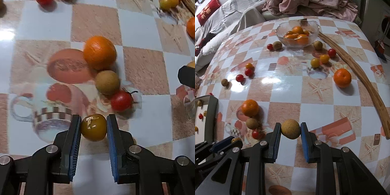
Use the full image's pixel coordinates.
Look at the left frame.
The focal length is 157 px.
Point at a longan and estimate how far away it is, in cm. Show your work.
Pixel: (107, 82)
Edges: (99, 72), (115, 93)
Apparent span = √((115 - 99)² + (93 - 72)²) = 26 px
True span ≈ 2.7 cm
Depth = focal length × true span / apparent span = 157 × 2.7 / 26 = 16.3 cm
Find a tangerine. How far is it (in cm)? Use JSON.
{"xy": [99, 52], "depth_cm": 15.0}
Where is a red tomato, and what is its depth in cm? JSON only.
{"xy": [121, 100], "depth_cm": 15.3}
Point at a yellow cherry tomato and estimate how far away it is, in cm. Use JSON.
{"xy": [93, 127], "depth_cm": 11.6}
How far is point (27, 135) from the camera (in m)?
0.140
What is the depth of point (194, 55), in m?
0.230
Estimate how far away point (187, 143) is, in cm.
18.2
